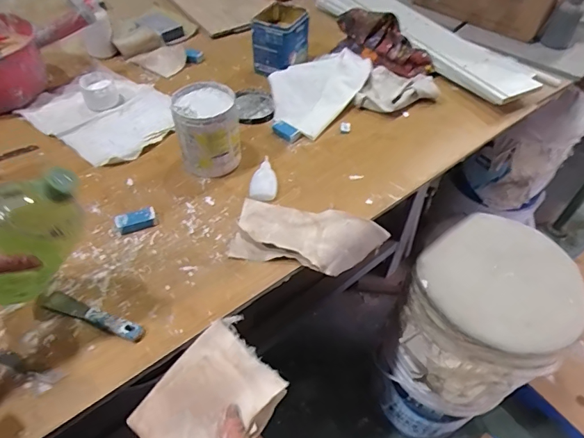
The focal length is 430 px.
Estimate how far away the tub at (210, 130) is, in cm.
69.2
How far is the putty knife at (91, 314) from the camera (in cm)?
53.3
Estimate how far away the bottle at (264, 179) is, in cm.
68.7
